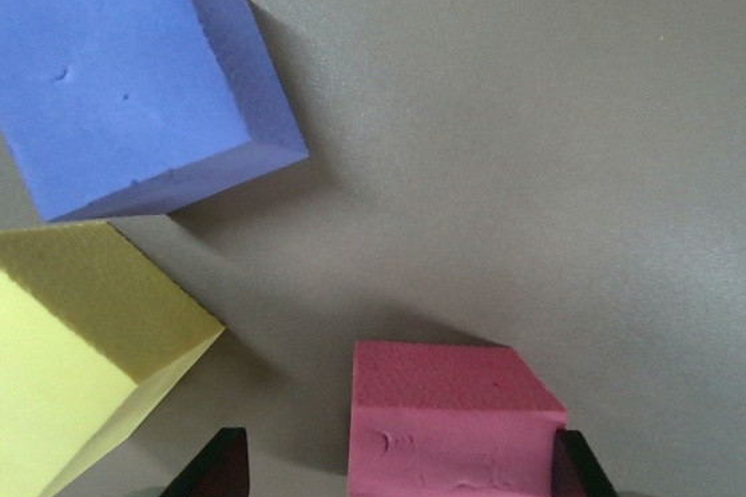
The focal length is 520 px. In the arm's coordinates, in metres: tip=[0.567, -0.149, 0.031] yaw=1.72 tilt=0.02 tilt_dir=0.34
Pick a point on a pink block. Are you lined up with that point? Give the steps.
Pink block: pixel (456, 424)
Where the gripper would land: (399, 459)
Offset right in the image ≈ 0.017 m
Offset up in the image ≈ 0.021 m
Image right, in the arm's axes = (cos(yaw), sin(yaw)) = (cos(1.72), sin(1.72)) = (-0.149, 0.989)
Image up, in the arm's axes = (-sin(yaw), cos(yaw)) = (-0.989, -0.149)
Move = offset right * image right + offset up * image up = 0.017 * (-0.149, 0.989) + 0.021 * (-0.989, -0.149) = (-0.023, 0.014) m
Target = tip + move = (0.567, -0.149) + (-0.023, 0.014) = (0.544, -0.135) m
Distance to move = sqrt((-0.023)^2 + 0.014^2) = 0.027 m
Lined up (within 0.02 m)? 0.027 >= 0.02, so no
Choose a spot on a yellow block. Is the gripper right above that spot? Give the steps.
Yellow block: pixel (99, 332)
Where the gripper would land: (399, 459)
Offset right in the image ≈ -0.081 m
Offset up in the image ≈ 0.047 m
Image right, in the arm's axes = (cos(yaw), sin(yaw)) = (cos(1.72), sin(1.72)) = (-0.149, 0.989)
Image up, in the arm's axes = (-sin(yaw), cos(yaw)) = (-0.989, -0.149)
Move = offset right * image right + offset up * image up = -0.081 * (-0.149, 0.989) + 0.047 * (-0.989, -0.149) = (-0.034, -0.087) m
Target = tip + move = (0.567, -0.149) + (-0.034, -0.087) = (0.533, -0.236) m
Distance to move = sqrt((-0.034)^2 + (-0.087)^2) = 0.093 m
Lined up (within 0.02 m)? 0.093 >= 0.02, so no
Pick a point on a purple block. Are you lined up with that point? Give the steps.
Purple block: pixel (143, 104)
Where the gripper would land: (399, 459)
Offset right in the image ≈ -0.060 m
Offset up in the image ≈ 0.106 m
Image right, in the arm's axes = (cos(yaw), sin(yaw)) = (cos(1.72), sin(1.72)) = (-0.149, 0.989)
Image up, in the arm's axes = (-sin(yaw), cos(yaw)) = (-0.989, -0.149)
Move = offset right * image right + offset up * image up = -0.060 * (-0.149, 0.989) + 0.106 * (-0.989, -0.149) = (-0.096, -0.075) m
Target = tip + move = (0.567, -0.149) + (-0.096, -0.075) = (0.471, -0.224) m
Distance to move = sqrt((-0.096)^2 + (-0.075)^2) = 0.122 m
Lined up (within 0.02 m)? 0.122 >= 0.02, so no
